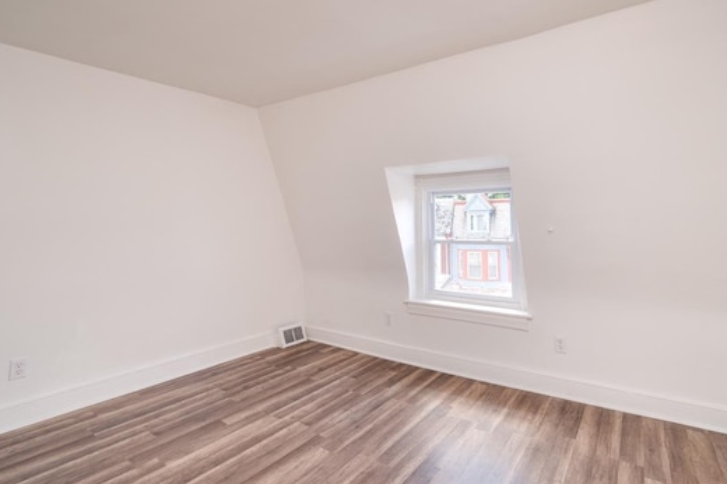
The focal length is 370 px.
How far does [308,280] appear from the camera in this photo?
440cm

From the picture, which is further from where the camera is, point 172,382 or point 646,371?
point 172,382

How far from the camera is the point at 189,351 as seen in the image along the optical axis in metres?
3.45

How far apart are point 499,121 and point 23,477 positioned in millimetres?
3377

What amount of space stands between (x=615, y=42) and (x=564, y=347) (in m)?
2.00

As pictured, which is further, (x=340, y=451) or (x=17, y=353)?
(x=17, y=353)

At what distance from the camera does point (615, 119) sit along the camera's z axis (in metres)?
2.00

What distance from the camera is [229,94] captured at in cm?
324

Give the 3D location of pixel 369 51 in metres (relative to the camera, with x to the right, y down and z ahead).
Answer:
(0.05, -1.16, 2.30)

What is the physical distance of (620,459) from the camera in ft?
6.29

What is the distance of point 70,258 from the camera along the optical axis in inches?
110

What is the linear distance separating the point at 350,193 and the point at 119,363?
230cm

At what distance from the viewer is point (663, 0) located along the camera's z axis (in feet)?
5.55

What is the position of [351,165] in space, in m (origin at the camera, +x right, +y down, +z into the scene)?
(-0.09, -0.66, 3.28)

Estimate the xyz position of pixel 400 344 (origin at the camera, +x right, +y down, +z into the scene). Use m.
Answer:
(0.37, 1.01, 3.60)

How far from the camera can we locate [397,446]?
2179 mm

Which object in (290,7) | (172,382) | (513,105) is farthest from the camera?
(172,382)

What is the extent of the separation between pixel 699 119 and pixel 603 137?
43 centimetres

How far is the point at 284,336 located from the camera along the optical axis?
13.5 ft

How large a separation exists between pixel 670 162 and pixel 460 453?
201 centimetres

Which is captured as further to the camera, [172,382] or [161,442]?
[172,382]

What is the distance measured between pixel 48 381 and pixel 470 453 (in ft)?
9.39

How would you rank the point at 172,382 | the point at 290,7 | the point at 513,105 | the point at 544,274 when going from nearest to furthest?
the point at 290,7 < the point at 513,105 < the point at 544,274 < the point at 172,382
